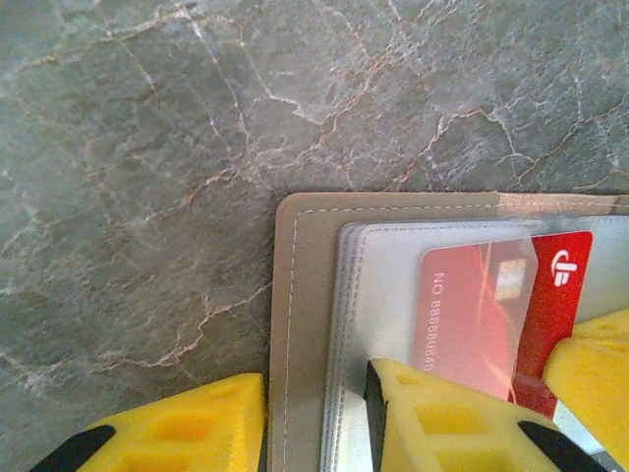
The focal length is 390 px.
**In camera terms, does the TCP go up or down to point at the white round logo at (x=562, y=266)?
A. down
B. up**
B

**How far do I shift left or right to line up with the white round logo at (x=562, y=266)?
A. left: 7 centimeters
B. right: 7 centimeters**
B

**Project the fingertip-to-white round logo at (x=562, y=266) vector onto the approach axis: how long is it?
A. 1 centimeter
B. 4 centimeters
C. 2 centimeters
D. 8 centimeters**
C

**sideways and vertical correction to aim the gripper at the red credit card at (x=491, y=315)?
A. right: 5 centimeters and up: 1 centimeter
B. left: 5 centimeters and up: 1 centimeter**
A

